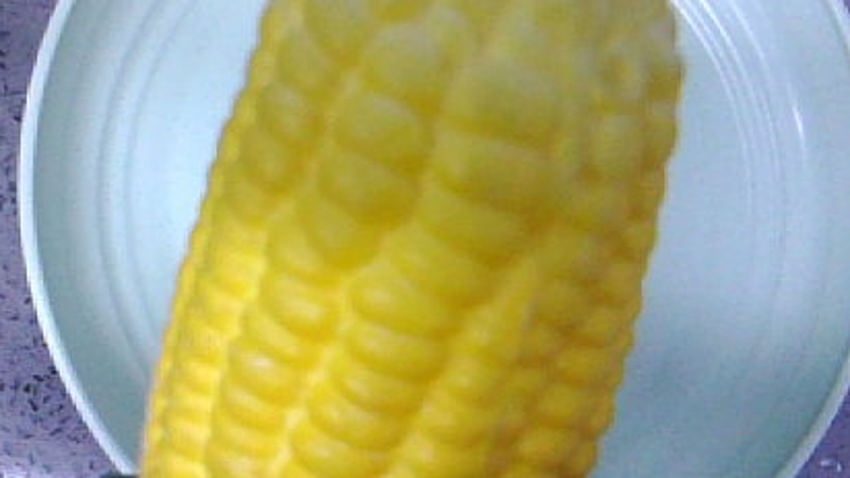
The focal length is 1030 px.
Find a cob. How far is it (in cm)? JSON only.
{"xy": [403, 330], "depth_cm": 8.7}
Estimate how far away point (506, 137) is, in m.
0.080
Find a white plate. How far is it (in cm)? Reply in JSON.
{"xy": [764, 283], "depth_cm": 25.0}
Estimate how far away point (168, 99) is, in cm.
24.4
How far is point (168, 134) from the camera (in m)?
0.245
